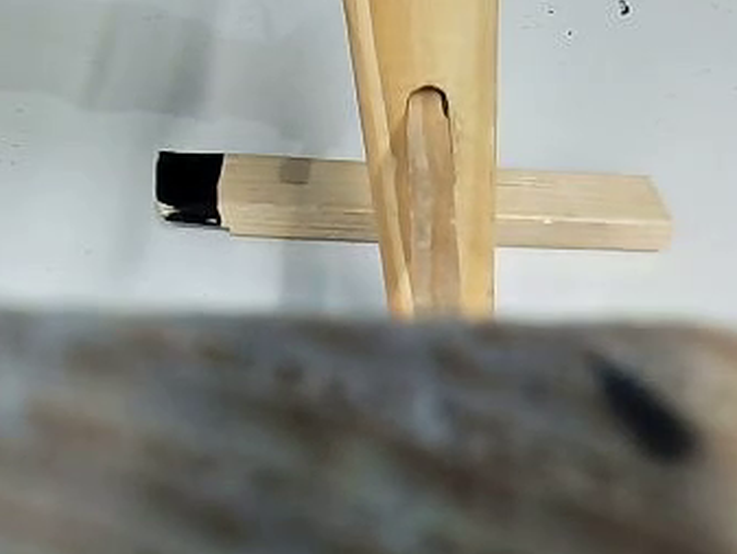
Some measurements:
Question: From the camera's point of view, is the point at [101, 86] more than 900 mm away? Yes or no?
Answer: no

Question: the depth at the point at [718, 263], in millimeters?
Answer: I'd say 322 mm.

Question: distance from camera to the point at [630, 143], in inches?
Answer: About 14.6 in from the camera.

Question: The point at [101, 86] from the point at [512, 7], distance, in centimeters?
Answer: About 24.6 cm apart.

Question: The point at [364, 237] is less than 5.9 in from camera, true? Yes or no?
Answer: no

